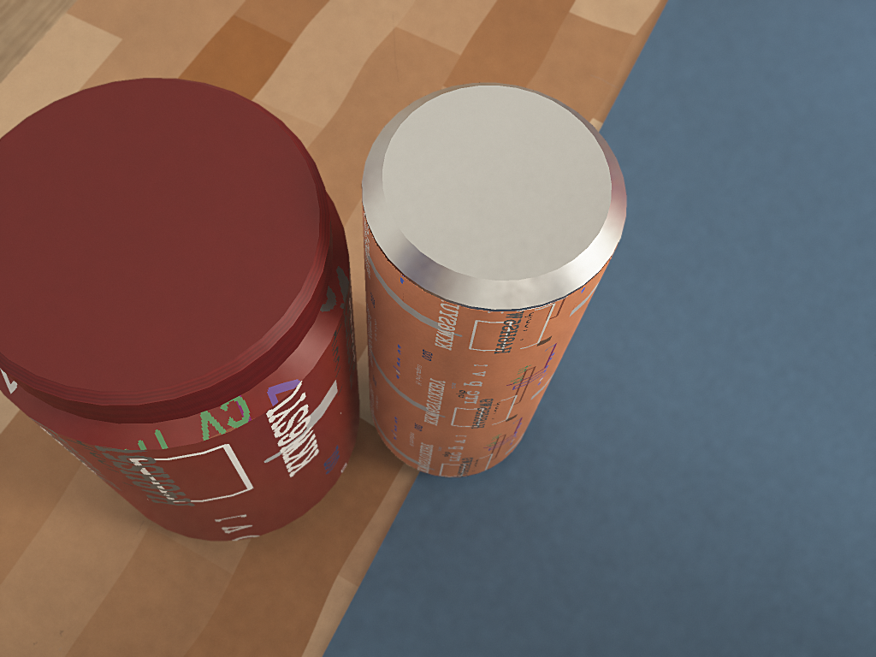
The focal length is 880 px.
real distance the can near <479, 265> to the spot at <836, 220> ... 223 millimetres
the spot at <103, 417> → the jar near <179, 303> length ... 26 millimetres
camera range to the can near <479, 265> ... 164 millimetres
